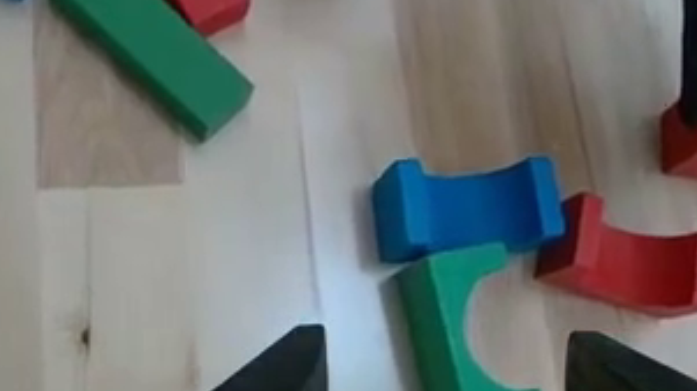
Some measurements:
Give the depth of point (411, 151) relative to the camera. [metres] Answer in JSON. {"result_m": 0.288}
Tell me the depth offset from point (239, 174) to point (647, 170). [metres] Answer in JSON. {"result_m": 0.049}
Compute the depth of point (281, 311) in camera coordinates. [metres] Answer in JSON. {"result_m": 0.257}
Find the distance between point (647, 170) and point (255, 292). [metres] Answer in JSON. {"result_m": 0.176}
